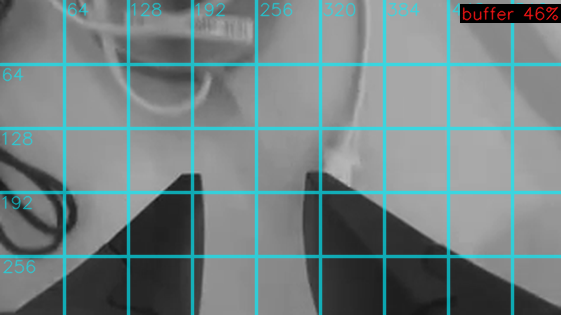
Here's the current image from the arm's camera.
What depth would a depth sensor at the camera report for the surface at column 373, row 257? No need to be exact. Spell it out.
Eight centimetres

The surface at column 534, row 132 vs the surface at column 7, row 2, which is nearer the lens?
The surface at column 7, row 2

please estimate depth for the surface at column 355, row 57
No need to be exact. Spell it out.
Twenty-six centimetres

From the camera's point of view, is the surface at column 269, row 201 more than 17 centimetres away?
Yes

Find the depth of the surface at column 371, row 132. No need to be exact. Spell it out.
Twenty-six centimetres

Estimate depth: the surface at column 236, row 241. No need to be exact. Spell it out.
Twenty-four centimetres

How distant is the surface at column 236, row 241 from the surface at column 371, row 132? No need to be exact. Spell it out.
Eight centimetres

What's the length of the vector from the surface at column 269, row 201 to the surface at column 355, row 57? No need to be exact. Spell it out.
Eight centimetres

